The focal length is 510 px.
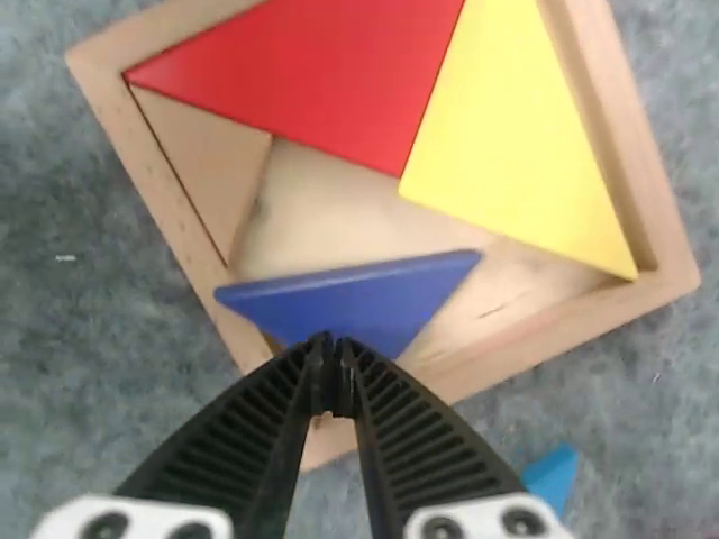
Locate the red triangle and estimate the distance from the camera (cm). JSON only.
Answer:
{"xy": [316, 67], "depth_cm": 11.9}

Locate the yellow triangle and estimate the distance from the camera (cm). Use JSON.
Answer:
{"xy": [517, 157], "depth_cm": 12.8}

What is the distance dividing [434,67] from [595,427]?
0.113 meters

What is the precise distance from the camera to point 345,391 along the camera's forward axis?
0.115m

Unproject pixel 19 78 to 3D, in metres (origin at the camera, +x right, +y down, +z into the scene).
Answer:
(-0.088, -0.048, 0.127)

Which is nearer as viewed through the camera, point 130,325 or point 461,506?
point 461,506

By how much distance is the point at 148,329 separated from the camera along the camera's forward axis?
0.138m

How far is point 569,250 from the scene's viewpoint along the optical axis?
13.2 cm

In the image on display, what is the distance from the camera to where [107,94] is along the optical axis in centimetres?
11.7

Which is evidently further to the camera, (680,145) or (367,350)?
(680,145)

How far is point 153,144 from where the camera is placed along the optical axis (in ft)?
0.394

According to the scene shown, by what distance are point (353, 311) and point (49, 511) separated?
106mm

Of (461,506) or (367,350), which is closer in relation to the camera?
(461,506)

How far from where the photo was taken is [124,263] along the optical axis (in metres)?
0.135

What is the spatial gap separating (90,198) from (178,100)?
3.7 cm

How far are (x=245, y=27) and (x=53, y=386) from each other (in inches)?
4.23

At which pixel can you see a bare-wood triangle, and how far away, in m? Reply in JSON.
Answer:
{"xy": [203, 157], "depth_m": 0.121}

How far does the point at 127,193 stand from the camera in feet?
0.433

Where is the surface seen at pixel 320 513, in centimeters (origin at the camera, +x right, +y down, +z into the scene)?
(-1.5, 7.3, 15.1)

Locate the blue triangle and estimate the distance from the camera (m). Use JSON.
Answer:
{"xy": [349, 297], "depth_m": 0.132}

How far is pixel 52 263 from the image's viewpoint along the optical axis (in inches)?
5.25
